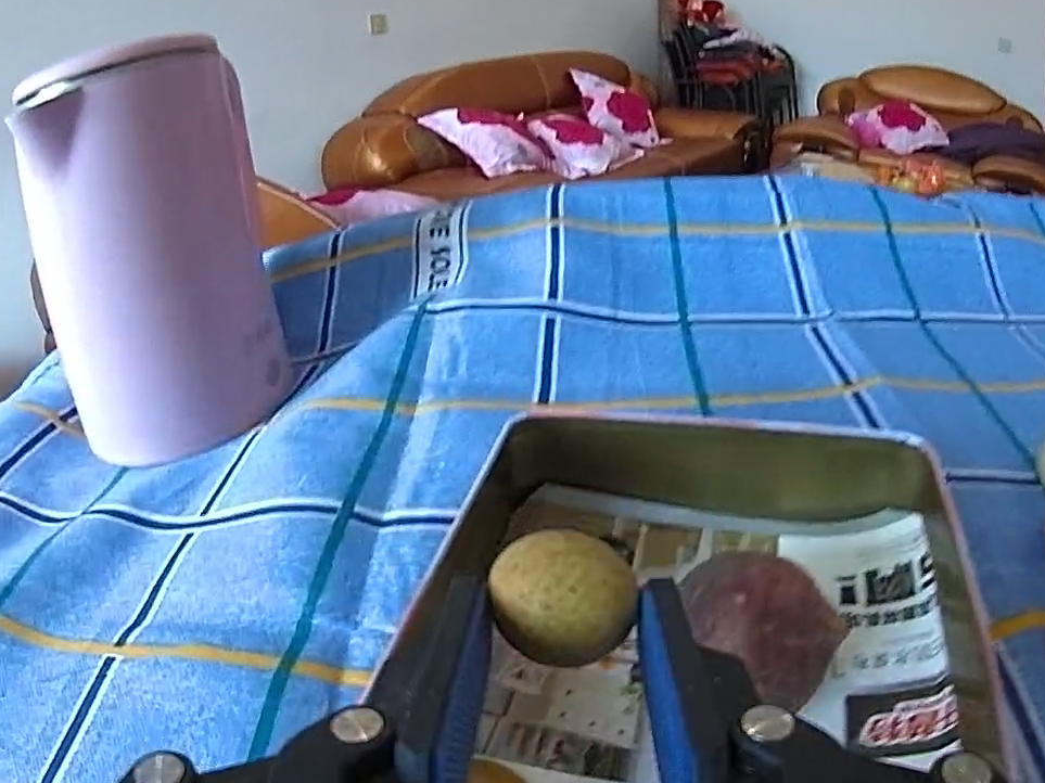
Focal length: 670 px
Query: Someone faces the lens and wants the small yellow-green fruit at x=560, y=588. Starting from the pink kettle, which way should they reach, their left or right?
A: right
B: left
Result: B: left
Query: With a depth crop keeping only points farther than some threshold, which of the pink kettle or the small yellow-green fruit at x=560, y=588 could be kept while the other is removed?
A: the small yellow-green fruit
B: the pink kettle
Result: B: the pink kettle
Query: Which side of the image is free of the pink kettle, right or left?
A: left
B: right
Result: B: right
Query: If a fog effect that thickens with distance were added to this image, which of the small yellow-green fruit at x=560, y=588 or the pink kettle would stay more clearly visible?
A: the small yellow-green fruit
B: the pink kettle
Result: A: the small yellow-green fruit
